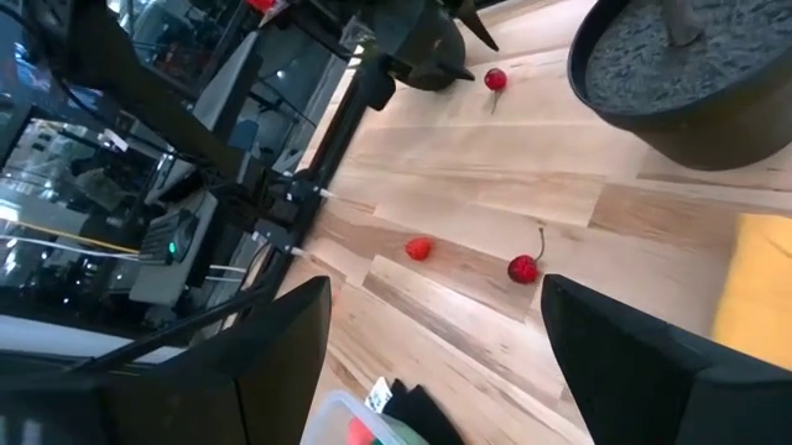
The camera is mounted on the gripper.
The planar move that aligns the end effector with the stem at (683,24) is 13 cm right and 8 cm up.
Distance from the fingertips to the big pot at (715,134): 19 cm.
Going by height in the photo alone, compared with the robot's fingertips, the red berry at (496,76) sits higher.
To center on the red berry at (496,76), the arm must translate right.
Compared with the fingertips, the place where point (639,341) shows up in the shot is lower.
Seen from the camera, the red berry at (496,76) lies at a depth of 44 cm.
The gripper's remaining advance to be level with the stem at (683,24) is 13 cm.
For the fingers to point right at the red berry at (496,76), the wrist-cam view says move up.
